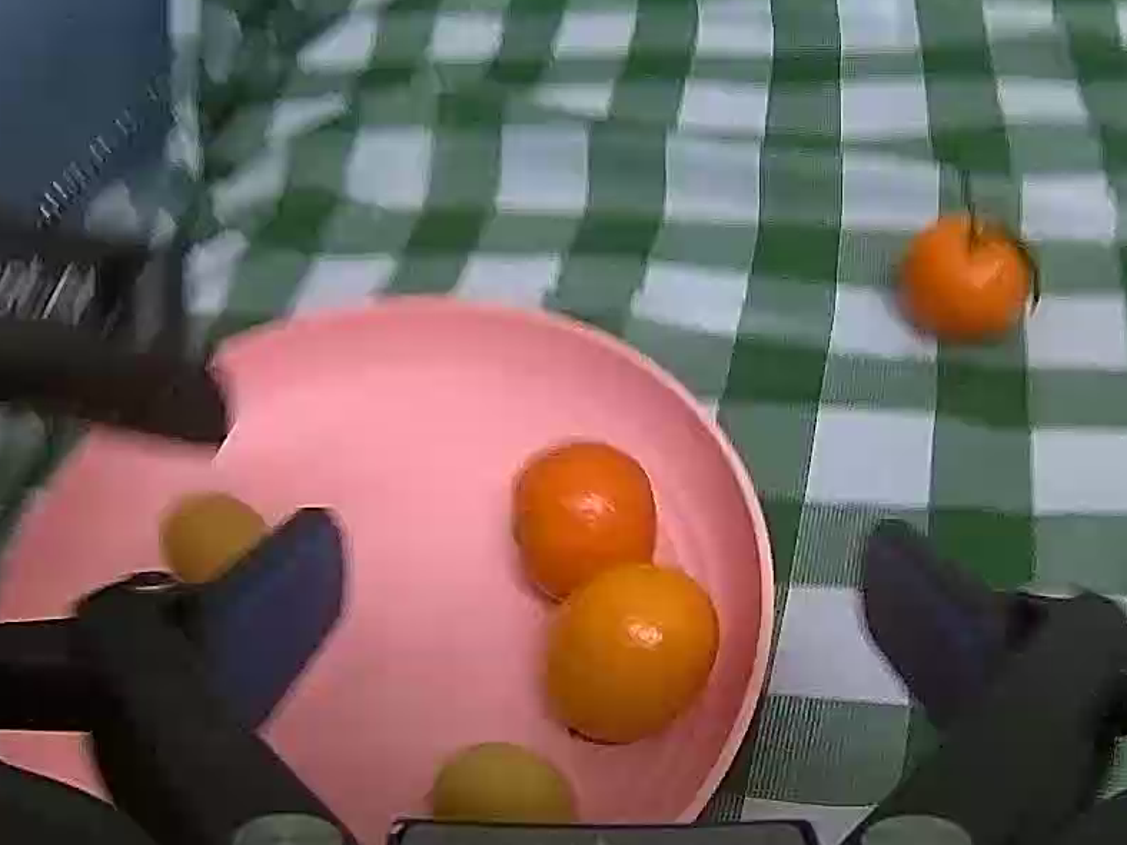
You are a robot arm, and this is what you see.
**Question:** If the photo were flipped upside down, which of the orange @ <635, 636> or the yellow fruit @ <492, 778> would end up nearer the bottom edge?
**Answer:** the orange

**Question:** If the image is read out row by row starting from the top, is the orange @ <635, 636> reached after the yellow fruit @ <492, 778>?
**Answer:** no

